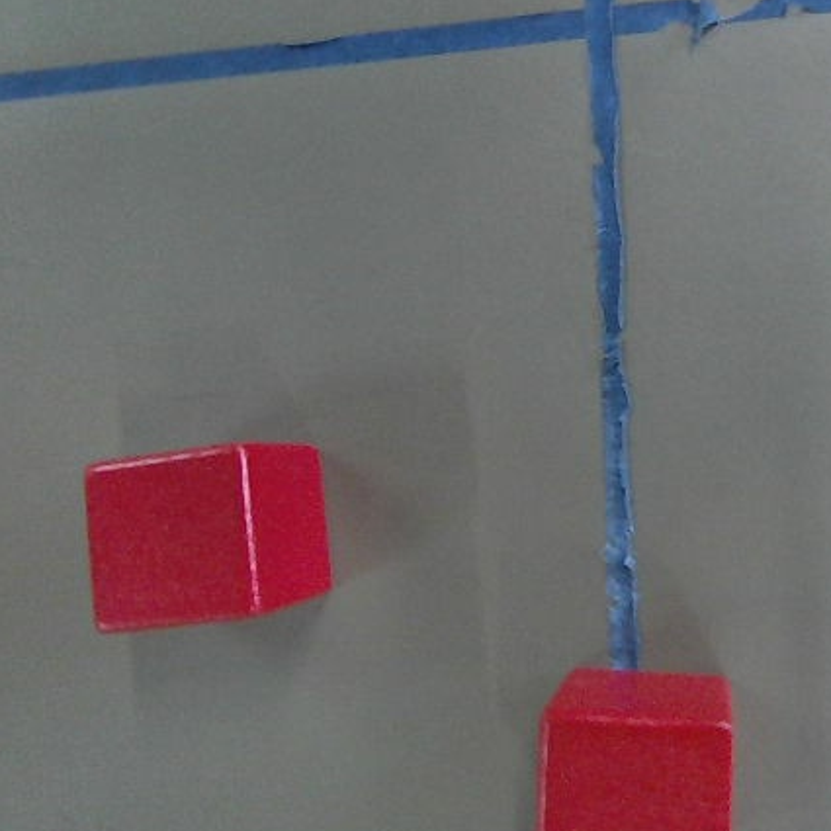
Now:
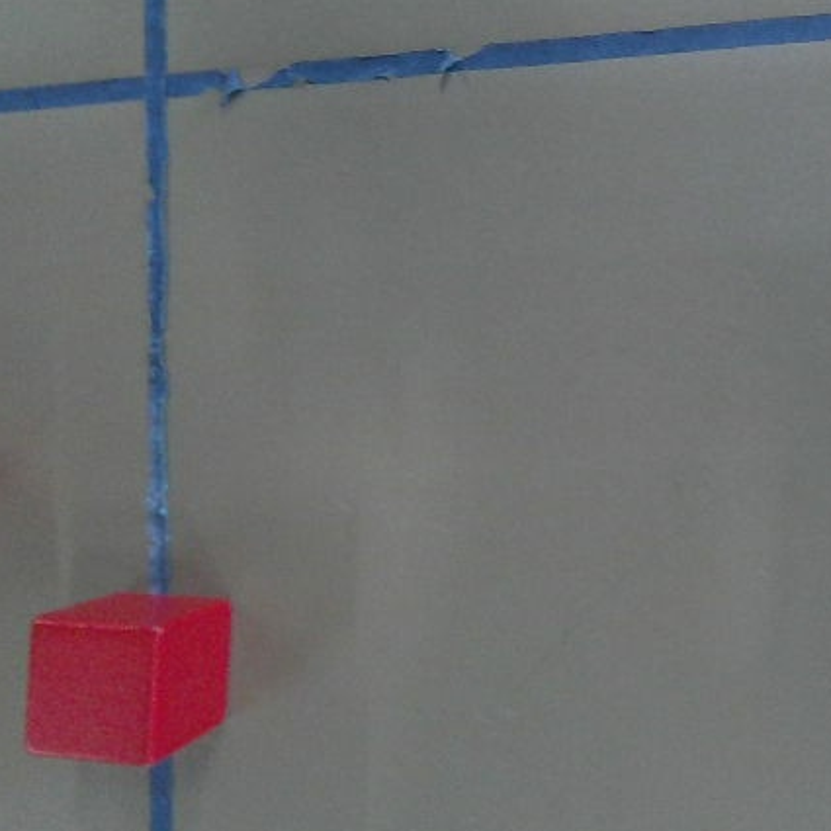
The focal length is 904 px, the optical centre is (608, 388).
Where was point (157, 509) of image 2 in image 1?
[620, 559]
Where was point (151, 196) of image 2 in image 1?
[599, 159]
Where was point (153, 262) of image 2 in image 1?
[605, 242]
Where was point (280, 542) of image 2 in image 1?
[792, 600]
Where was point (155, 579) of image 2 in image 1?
[619, 651]
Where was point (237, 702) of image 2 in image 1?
[739, 812]
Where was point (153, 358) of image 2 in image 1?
[609, 365]
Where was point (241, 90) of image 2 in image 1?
[717, 24]
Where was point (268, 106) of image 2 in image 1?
[755, 42]
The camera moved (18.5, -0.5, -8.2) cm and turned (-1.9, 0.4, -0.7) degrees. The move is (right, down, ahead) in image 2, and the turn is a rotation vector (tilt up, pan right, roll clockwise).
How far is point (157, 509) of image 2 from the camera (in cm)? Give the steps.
Same point in image 1: (620, 559)
Lens distortion: small
Corrected for the turn = (620, 559) rotated by (1.9, -0.4, 0.7) degrees = (612, 528)
Disparity in x = 612 - 157 = 455 px
Pixels from centre = 612 - 608 = 4 px
Depth = (focal length * move right - pixels from centre * move ahead) / disparity = (904 * 18.5 - 4 * (-8.2)) / 455 = (16724 - (-32.8)) / 455 = 16756.8 / 455 = 36.8 cm
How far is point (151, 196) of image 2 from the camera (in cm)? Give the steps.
Same point in image 1: (599, 159)
Lens distortion: small
Corrected for the turn = (599, 159) rotated by (1.9, -0.4, 0.7) degrees = (596, 127)
Disparity in x = 596 - 151 = 445 px
Pixels from centre = 596 - 608 = -12 px
Depth = (focal length * move right - pixels from centre * move ahead) / disparity = (904 * 18.5 - (-12) * (-8.2)) / 445 = (16724 - 98.4) / 445 = 16625.6 / 445 = 37.4 cm
